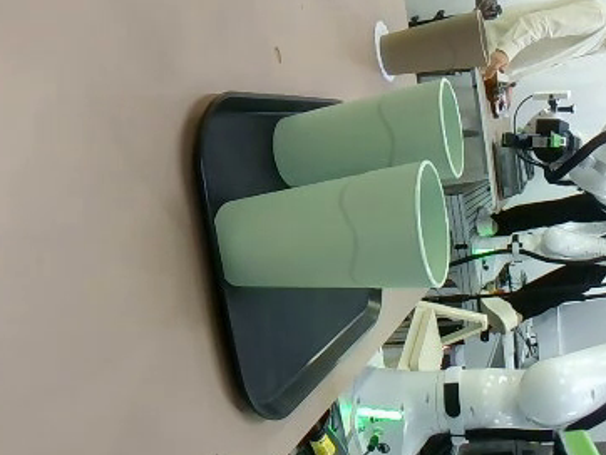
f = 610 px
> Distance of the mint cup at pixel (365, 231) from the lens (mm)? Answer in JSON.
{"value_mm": 369}
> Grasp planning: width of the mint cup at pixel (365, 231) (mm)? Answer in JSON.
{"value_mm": 69}
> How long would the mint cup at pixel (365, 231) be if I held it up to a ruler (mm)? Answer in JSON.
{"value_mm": 164}
